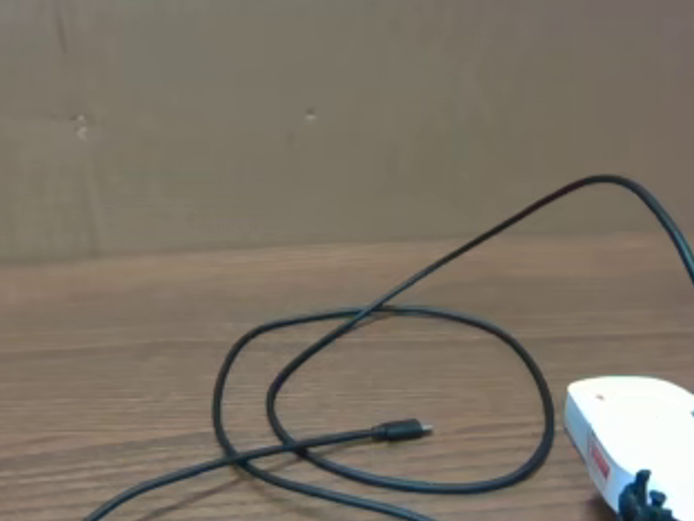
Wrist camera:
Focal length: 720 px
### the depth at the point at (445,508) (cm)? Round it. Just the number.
35

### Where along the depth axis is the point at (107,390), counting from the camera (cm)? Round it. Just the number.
44

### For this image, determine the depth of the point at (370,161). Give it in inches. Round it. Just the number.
24

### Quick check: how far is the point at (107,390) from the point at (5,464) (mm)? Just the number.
80

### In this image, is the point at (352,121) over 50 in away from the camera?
Nope

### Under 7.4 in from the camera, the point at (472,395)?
Nope

